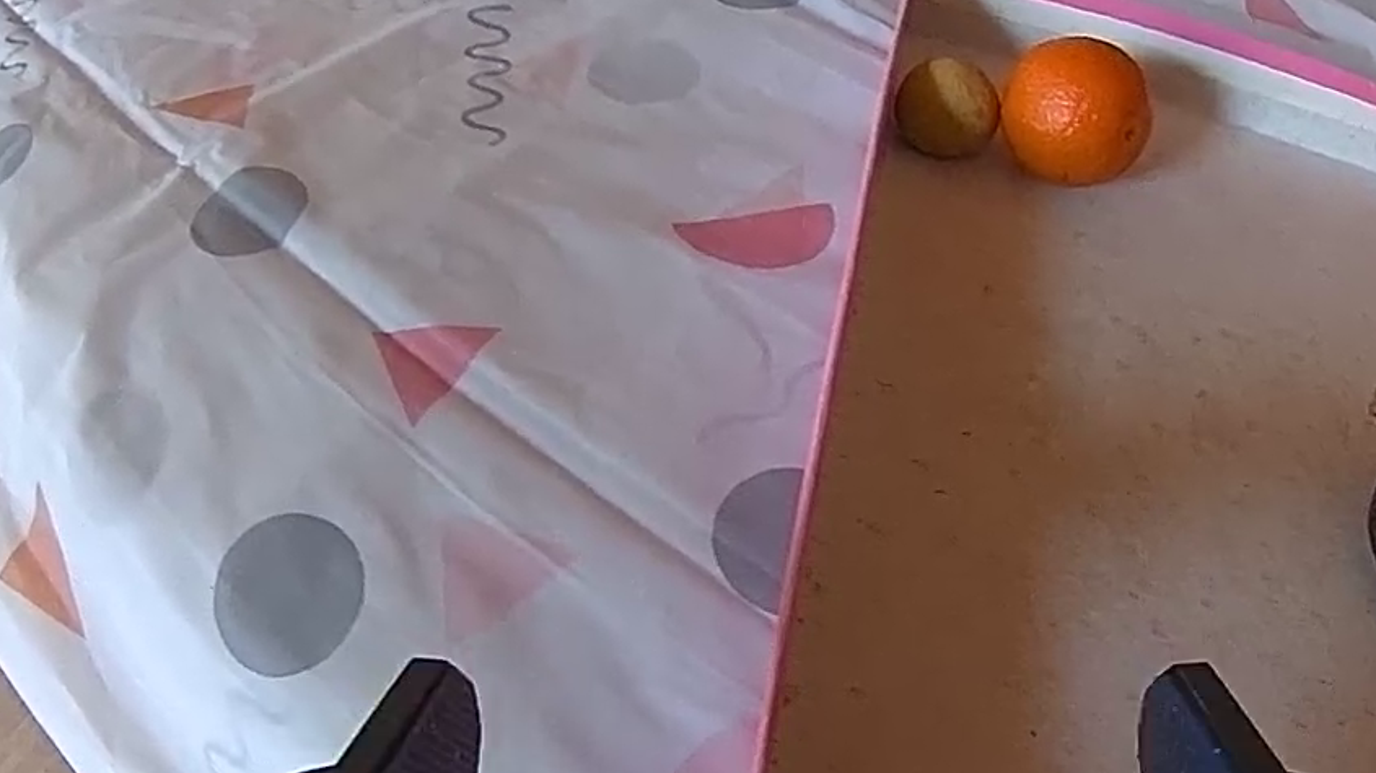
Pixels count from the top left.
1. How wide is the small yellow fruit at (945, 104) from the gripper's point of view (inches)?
Roughly 1.0 inches.
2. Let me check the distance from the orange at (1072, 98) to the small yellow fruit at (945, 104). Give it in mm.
Roughly 31 millimeters.
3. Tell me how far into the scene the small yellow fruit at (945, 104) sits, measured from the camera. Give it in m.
Roughly 0.234 meters.
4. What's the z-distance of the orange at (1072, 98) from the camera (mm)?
Roughly 225 millimeters.
